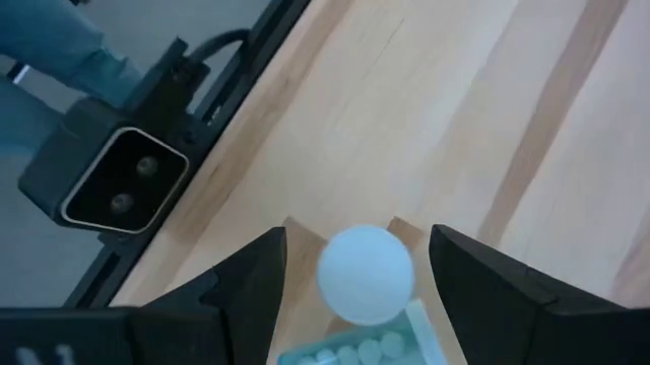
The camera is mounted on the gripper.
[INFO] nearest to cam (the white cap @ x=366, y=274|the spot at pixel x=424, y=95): the white cap @ x=366, y=274
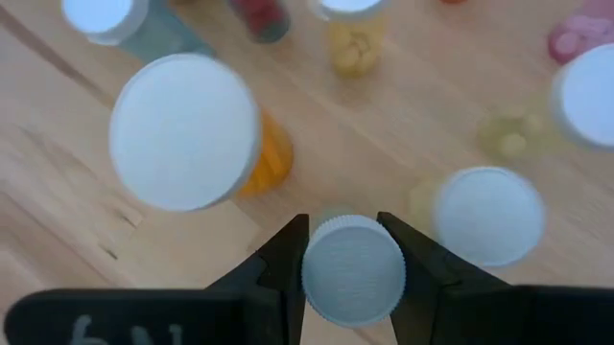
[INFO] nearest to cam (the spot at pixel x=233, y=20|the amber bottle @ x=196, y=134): the amber bottle @ x=196, y=134
